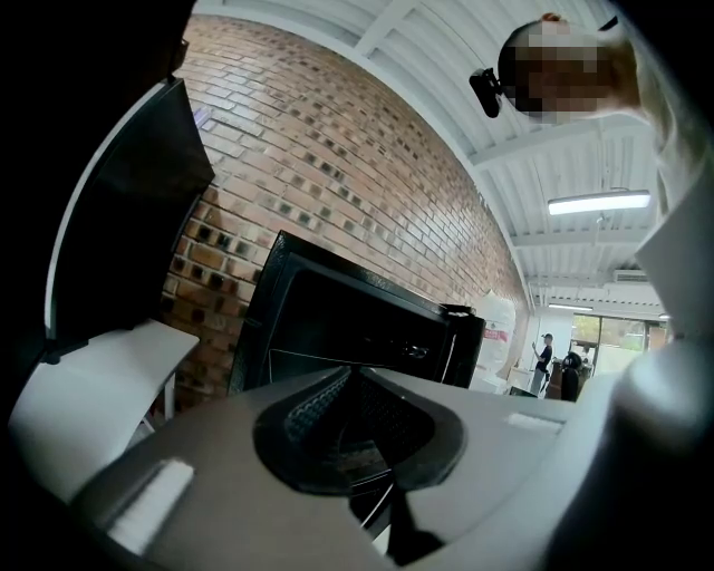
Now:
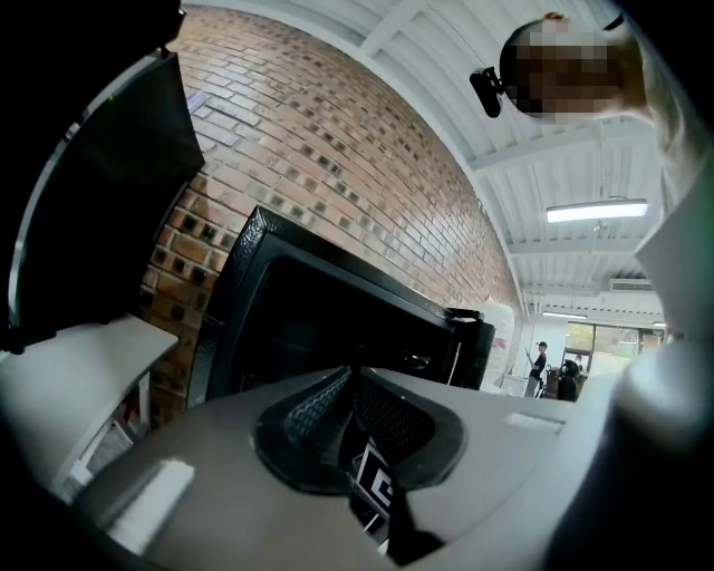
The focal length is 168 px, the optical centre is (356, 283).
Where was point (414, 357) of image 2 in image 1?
[414, 347]
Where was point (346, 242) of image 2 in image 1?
[351, 244]
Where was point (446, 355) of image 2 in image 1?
[442, 346]
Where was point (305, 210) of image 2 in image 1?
[311, 215]
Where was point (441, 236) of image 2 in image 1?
[442, 233]
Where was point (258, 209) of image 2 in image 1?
[280, 233]
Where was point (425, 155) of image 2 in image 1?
[425, 154]
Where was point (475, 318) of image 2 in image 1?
[468, 313]
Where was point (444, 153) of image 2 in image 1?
[443, 149]
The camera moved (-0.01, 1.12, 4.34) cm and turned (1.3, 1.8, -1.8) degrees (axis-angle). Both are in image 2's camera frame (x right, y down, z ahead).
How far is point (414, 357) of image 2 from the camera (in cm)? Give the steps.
Same point in image 1: (414, 347)
Lens distortion: small
Corrected for the turn = (414, 347) rotated by (-1.3, -1.8, 1.8) degrees = (407, 352)
Parallax in x = 407 - 414 = -7 px, too small to triangulate
Depth by eye ~ 29.4 cm
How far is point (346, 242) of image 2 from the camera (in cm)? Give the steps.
Same point in image 1: (351, 244)
Lens distortion: small
Corrected for the turn = (351, 244) rotated by (-1.3, -1.8, 1.8) degrees = (347, 248)
Parallax in y = 248 - 242 = 6 px, too small to triangulate
Depth by eye ~ 60.5 cm
